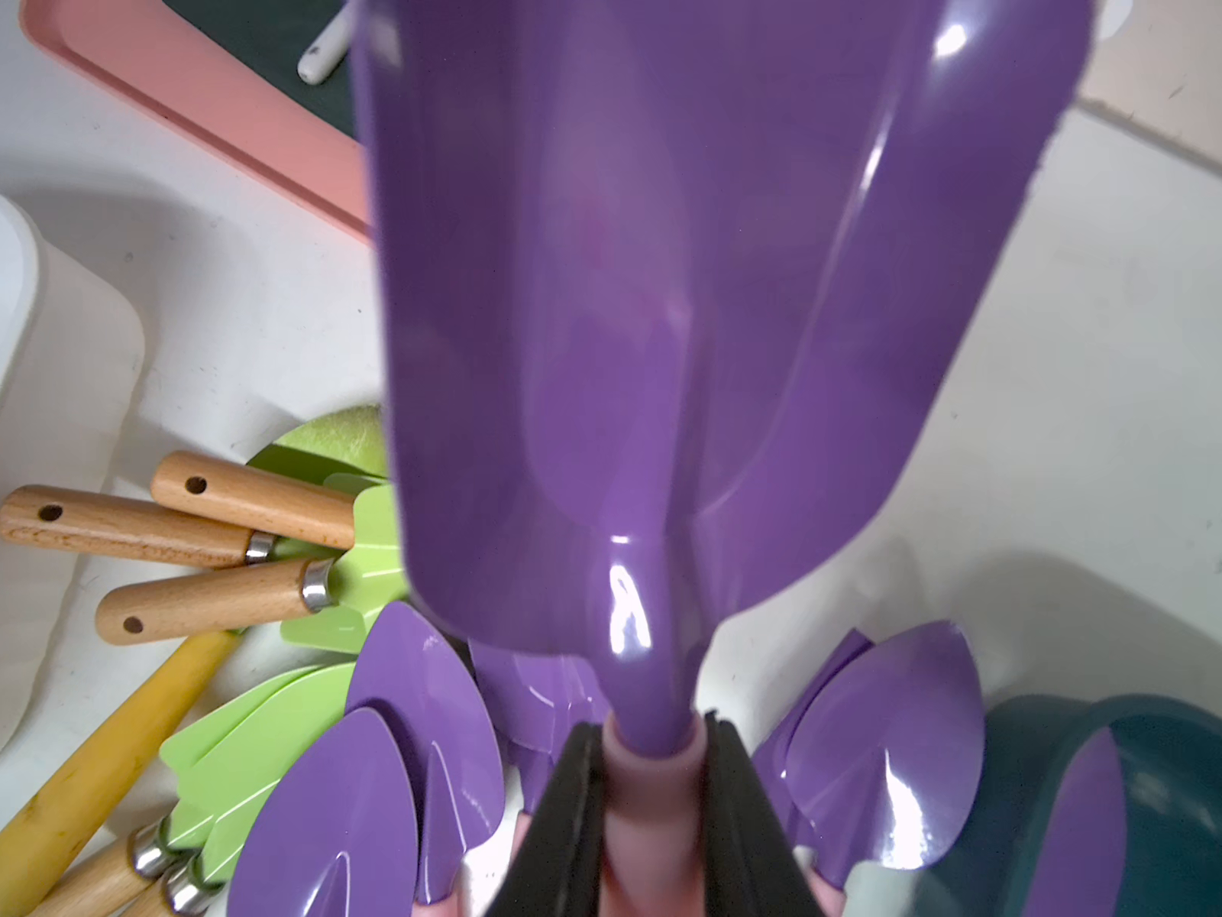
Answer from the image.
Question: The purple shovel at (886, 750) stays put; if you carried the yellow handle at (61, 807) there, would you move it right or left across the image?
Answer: Right

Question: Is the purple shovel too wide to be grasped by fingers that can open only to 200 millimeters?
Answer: No

